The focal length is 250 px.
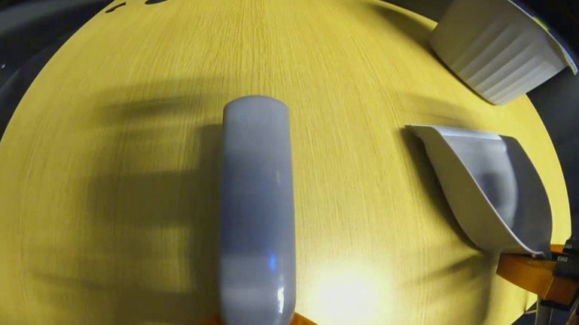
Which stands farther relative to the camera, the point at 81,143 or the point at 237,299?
the point at 81,143

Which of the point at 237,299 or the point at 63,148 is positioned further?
the point at 63,148

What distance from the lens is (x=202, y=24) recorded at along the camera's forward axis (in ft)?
0.653

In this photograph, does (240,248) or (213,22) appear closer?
(240,248)

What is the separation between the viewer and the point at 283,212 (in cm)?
10.5

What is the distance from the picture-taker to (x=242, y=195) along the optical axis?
0.343 ft

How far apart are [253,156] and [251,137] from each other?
1.2 cm

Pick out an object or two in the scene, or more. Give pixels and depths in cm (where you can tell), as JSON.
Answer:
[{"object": "dustpan", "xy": [489, 183]}, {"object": "bin", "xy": [493, 41]}, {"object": "yellow wooden desktop", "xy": [109, 177]}, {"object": "small grey broom", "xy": [257, 229], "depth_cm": 9.8}]

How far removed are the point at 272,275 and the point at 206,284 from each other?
0.070m

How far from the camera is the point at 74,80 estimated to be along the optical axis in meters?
0.150

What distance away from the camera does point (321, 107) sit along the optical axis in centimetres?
19.4

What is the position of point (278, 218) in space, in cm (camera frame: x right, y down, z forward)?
(-0.4, 2.8, 10.3)

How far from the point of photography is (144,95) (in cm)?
16.4

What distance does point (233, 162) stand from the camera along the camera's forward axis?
0.367ft

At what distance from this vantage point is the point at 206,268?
5.26 inches

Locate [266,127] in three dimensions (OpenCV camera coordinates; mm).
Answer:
(-11, -21, 123)

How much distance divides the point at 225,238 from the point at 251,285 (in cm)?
2.6

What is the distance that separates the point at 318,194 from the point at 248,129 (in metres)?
0.077
